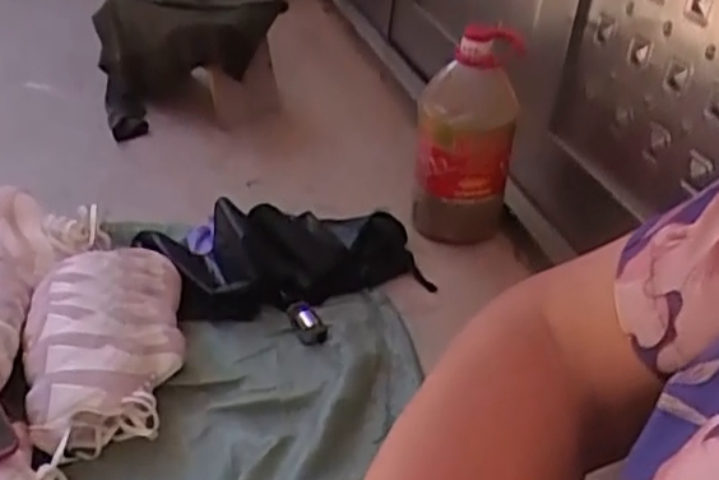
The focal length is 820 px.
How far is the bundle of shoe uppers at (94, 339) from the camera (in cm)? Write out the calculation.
Endpoints: (94, 250), (93, 457)
True size ≈ 27.6 cm
Size in pixels = √((94 - 93)² + (457 - 250)²) = 207 px
Distance = focal length × true size / size in pixels = 820 × 27.6 / 207 = 109.3 cm
